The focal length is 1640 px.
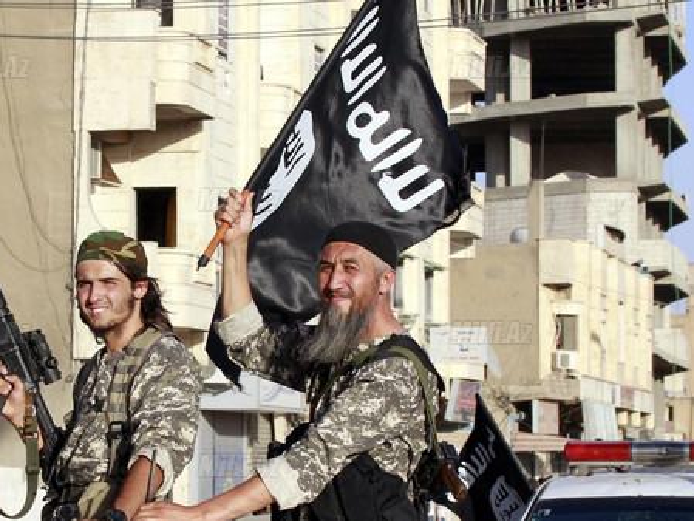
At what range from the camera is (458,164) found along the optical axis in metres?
7.20

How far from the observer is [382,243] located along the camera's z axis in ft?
17.4

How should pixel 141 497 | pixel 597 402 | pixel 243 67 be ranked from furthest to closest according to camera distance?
pixel 597 402 → pixel 243 67 → pixel 141 497

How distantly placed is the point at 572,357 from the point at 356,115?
3820 cm

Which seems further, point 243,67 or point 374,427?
point 243,67

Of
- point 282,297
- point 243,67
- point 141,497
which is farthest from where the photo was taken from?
point 243,67

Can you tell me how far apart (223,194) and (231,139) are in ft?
4.34

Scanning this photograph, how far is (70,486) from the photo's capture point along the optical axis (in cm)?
551

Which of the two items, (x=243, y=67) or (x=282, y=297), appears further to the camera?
(x=243, y=67)

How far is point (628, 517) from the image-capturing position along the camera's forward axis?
29.9 ft

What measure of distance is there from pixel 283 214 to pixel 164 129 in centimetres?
1895

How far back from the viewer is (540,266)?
46286 millimetres

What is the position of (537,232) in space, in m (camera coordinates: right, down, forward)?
(5.95, -0.87, 51.54)

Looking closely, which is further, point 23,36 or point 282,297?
point 23,36

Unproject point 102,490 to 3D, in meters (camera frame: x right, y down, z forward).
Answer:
(-0.79, 0.75, 5.33)

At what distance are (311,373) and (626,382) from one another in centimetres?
4856

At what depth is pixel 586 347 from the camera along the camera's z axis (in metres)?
47.4

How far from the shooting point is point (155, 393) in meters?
5.38

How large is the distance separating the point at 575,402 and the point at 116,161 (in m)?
23.5

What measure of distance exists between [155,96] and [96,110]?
3.01 feet

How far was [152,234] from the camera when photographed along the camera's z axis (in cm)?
2717

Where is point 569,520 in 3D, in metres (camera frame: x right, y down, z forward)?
(1.25, 1.45, 9.21)

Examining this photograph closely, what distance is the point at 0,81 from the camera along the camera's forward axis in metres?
23.6
